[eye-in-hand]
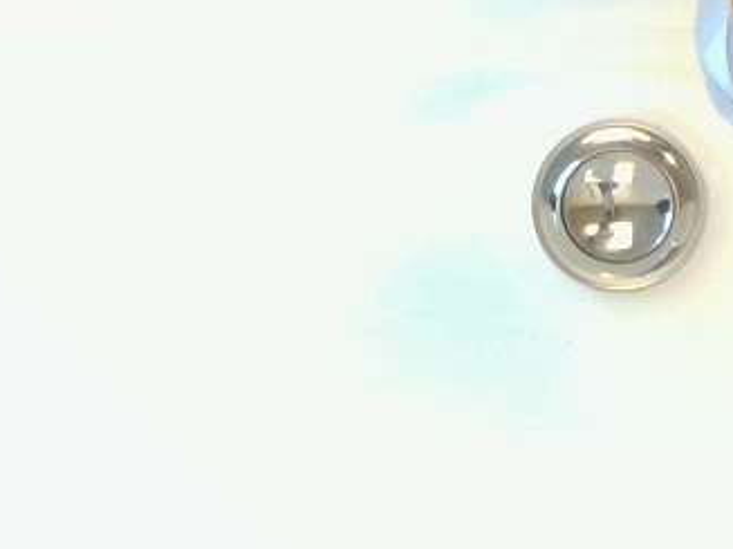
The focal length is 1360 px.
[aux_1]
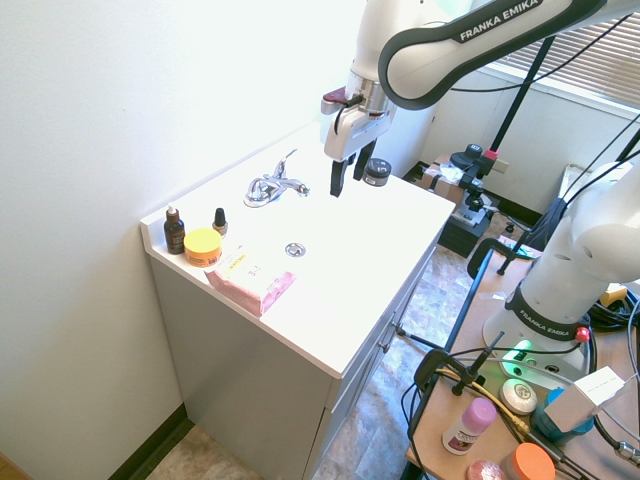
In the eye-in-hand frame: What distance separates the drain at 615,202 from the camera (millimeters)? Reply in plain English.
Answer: The distance from the camera to the drain at 615,202 comes out to 453 millimeters.
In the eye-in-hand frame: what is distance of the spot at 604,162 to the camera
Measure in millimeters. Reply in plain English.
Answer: The scene depth at the spot at 604,162 is 455 millimeters.
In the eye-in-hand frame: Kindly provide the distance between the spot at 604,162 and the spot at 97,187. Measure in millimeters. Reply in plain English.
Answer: As the crow flies, the spot at 604,162 to the spot at 97,187 is 173 millimeters.
